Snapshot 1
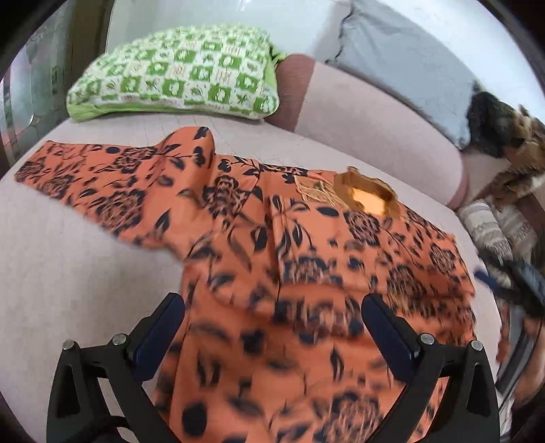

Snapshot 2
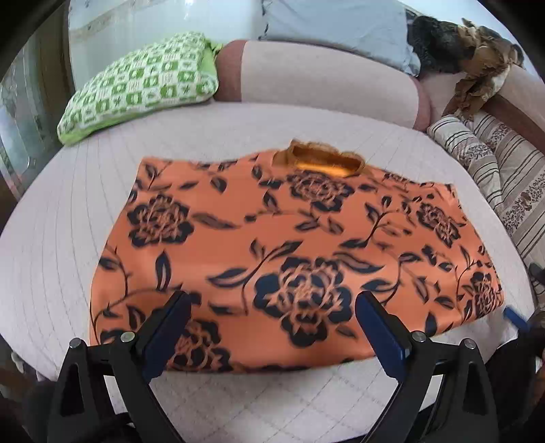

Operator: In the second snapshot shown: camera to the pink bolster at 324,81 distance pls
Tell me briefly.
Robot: It's roughly 50.0 centimeters from the lens.
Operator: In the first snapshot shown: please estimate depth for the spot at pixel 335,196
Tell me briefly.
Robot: About 30.4 centimeters.
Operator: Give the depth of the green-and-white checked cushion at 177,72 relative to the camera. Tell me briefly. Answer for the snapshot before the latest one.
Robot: 29.5 centimeters or so.
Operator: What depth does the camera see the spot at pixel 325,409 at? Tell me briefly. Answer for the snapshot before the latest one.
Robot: Roughly 11.5 centimeters from the viewpoint.
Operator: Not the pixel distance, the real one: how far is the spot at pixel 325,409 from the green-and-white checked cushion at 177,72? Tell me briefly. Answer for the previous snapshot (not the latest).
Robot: About 54.4 centimeters, straight-line.
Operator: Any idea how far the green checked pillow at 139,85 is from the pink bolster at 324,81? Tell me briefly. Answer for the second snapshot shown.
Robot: Close to 52.5 centimeters.
